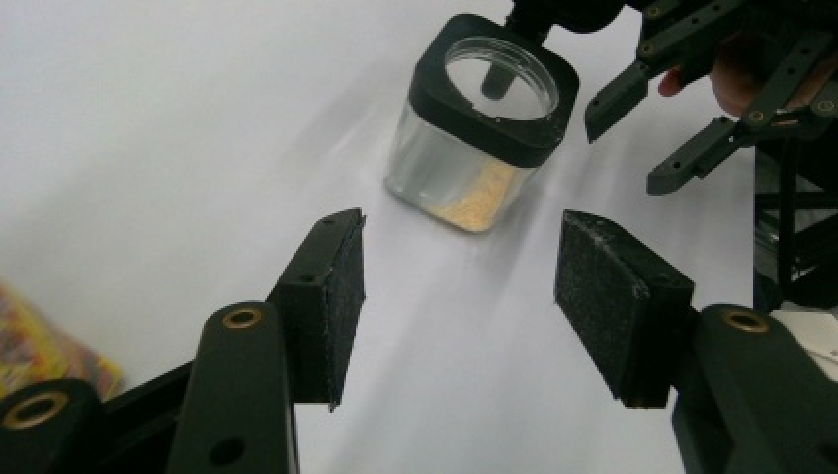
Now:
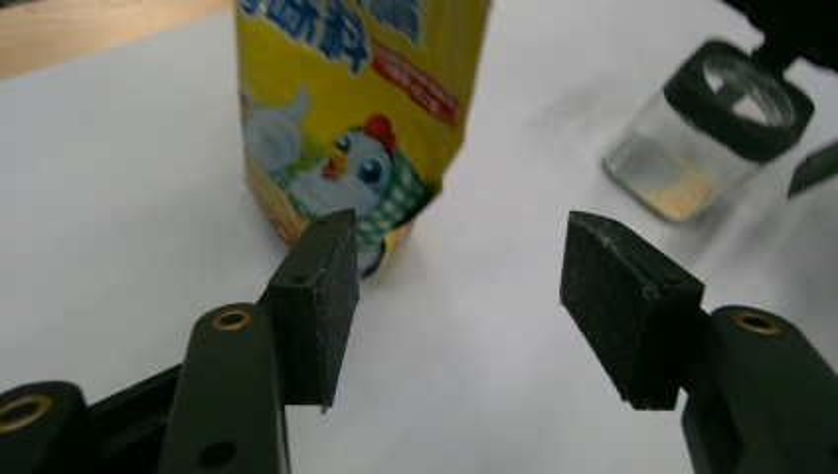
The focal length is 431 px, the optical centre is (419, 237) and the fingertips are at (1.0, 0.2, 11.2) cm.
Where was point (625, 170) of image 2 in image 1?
[411, 189]
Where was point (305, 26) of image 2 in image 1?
out of view
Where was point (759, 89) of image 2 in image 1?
[523, 66]
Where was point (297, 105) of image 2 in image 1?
out of view
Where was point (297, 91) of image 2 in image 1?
out of view
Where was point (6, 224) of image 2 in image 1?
out of view
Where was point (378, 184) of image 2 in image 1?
out of view
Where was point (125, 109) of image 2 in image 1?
out of view
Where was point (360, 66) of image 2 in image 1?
out of view
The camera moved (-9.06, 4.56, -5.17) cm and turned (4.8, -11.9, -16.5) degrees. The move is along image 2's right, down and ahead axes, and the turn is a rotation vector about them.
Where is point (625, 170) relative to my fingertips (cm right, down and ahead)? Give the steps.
In image 1: (411, 189)
Lens distortion: small
Without the rotation = (411, 189) rotated by (-4.8, 11.9, 16.5) degrees = (509, 237)
Disparity in x = 509 - 625 = -116 px
Pixels from centre = 509 - 419 = 90 px
Depth = (focal length × move right - pixels from centre × move ahead) / disparity = (431 × (-9.06) - 90 × (-5.17)) / (-116) = (-3904.86 - (-465.3)) / (-116) = -3439.56 / (-116) = 29.7 cm
Right of the camera = (x - centre x) × depth / focal length = (625 - 419) × 29.7 / 431 = 14.2 cm
Down from the camera = (y - centre y) × depth / focal length = (170 - 237) × 29.7 / 431 = -4.6 cm
From the fingertips = (right, down, depth) - fingertips = (14.2, -4.6, 29.7) - (1.0, 0.2, 11.2) = (13.2, -4.8, 18.5) cm
If I closed now, would that point be between the fingertips? no
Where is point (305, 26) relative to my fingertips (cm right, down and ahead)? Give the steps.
In image 1: out of view, so can't triangulate
Depth ≈ 13.9 cm
Right of the camera = (x - centre x) × depth / focal length = (305 - 419) × 13.9 / 431 = -3.7 cm
Down from the camera = (y - centre y) × depth / focal length = (26 - 237) × 13.9 / 431 = -6.8 cm
From the fingertips = (right, down, depth) - fingertips = (-3.7, -6.8, 13.9) - (1.0, 0.2, 11.2) = (-4.7, -7.0, 2.7) cm
If I closed now, would that point be between the fingertips? no
